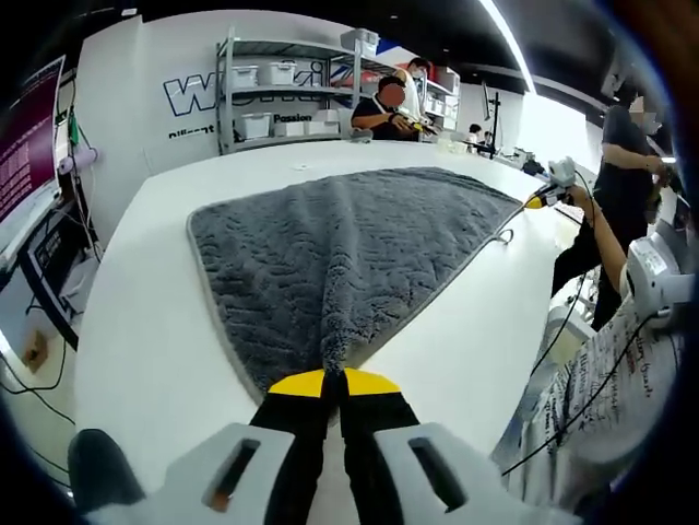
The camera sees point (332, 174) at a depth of 491 mm.
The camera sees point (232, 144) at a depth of 1712 mm.
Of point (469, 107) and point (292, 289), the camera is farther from point (469, 107).
